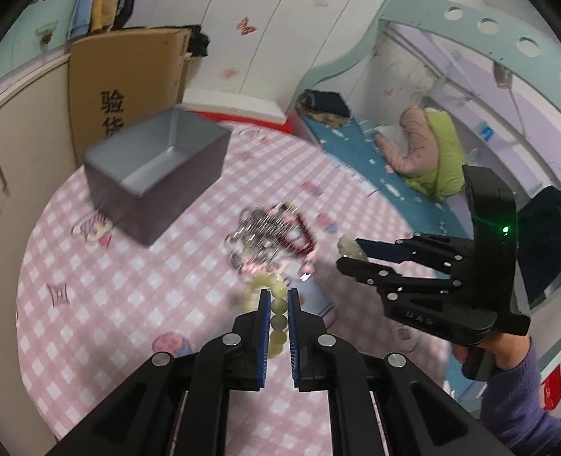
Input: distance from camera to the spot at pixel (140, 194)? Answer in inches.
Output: 5.6
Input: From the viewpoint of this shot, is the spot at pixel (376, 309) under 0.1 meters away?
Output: Nope
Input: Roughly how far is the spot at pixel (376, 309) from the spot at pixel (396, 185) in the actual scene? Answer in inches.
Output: 47.5
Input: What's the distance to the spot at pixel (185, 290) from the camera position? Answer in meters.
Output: 0.179
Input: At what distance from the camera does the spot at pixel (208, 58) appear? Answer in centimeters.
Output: 111.8
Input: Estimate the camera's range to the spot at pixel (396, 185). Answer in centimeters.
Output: 123.3
